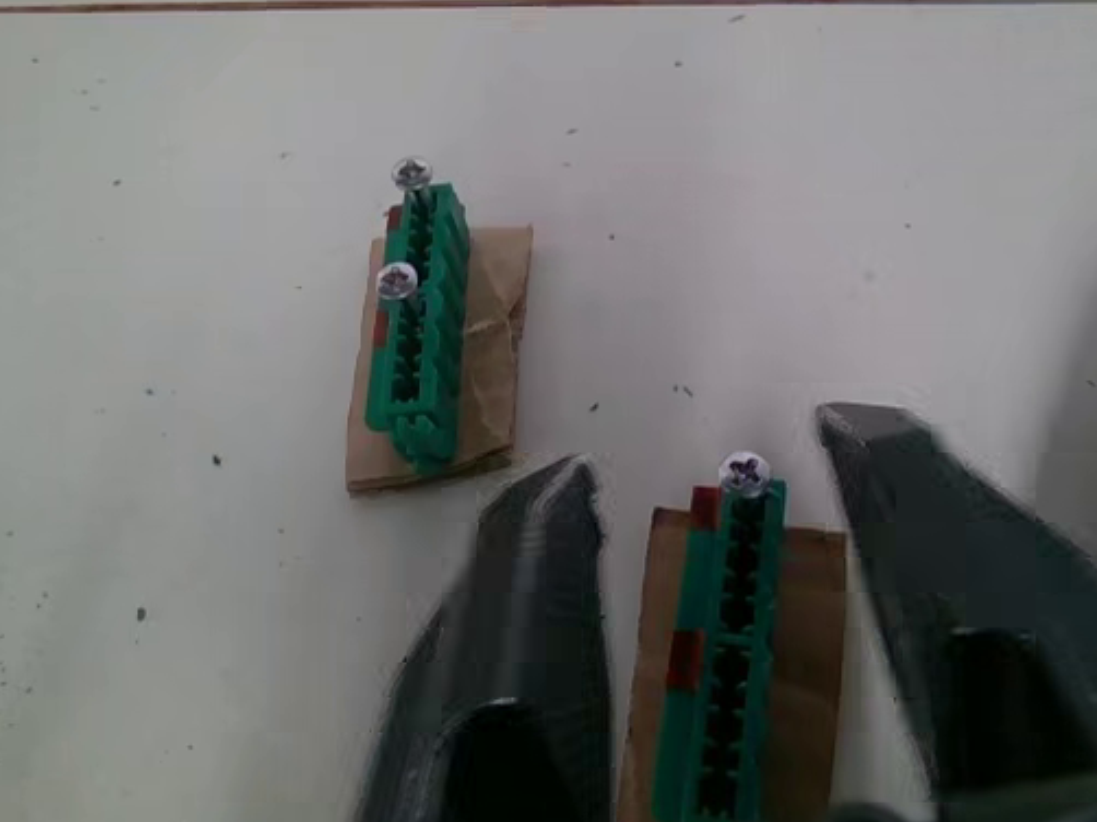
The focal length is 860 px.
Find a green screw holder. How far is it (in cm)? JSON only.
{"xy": [720, 648], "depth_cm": 10.5}
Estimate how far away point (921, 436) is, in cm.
8.6
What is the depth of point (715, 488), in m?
0.113
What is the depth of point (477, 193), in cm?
14.6
